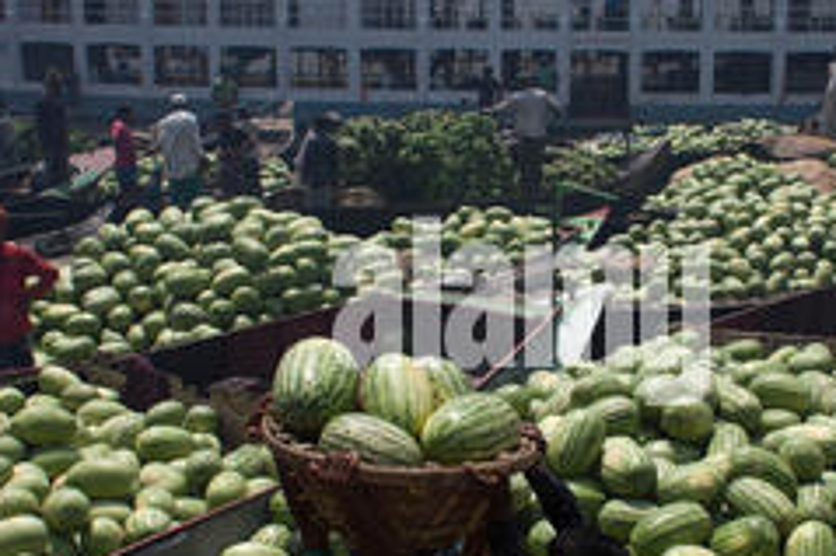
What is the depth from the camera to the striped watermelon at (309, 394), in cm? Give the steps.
Edges: (314, 336), (314, 439)
True span parallel to the image plane ≈ 33.1 cm
Span in pixels = 439 − 336 = 103 px
Focal length ≈ 1130 px
Distance from the camera = focal length × true span ÷ span in pixels = 1130 × 33.1 ÷ 103 = 363.1 cm
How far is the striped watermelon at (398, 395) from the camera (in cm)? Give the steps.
Edges: (363, 371), (436, 408)
True span parallel to the image plane ≈ 26.7 cm
Span in pixels = √((436 − 363)² + (408 − 371)²) = 82 px
Distance from the camera = focal length × true span ÷ span in pixels = 1130 × 26.7 ÷ 82 = 367.9 cm
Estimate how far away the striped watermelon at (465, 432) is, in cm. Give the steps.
Edges: (420, 433), (521, 433)
True span parallel to the image plane ≈ 30.3 cm
Span in pixels = 521 − 420 = 101 px
Distance from the camera = focal length × true span ÷ span in pixels = 1130 × 30.3 ÷ 101 = 339.0 cm
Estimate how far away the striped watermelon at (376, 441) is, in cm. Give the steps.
Edges: (322, 429), (422, 455)
True span parallel to the image plane ≈ 30.1 cm
Span in pixels = √((422 − 322)² + (455 − 429)²) = 103 px
Distance from the camera = focal length × true span ÷ span in pixels = 1130 × 30.1 ÷ 103 = 330.2 cm
